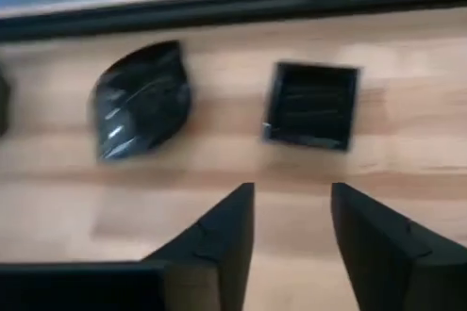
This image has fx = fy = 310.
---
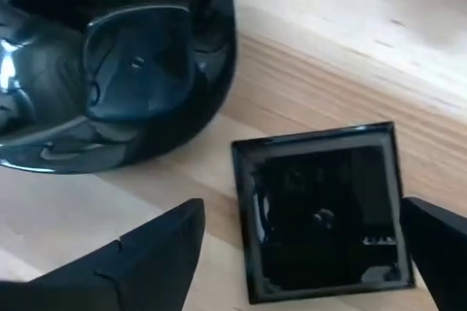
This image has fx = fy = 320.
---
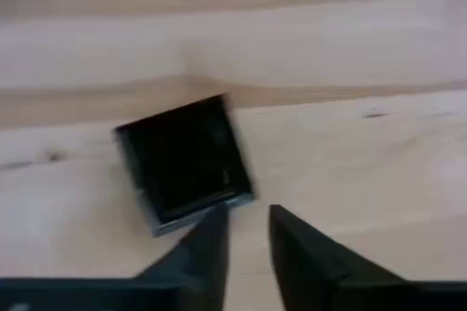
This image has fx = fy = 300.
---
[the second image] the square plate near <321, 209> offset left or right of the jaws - right: 0.2 inches
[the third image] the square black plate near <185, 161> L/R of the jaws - left
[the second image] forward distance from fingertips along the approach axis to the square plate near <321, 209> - 0.3 inches
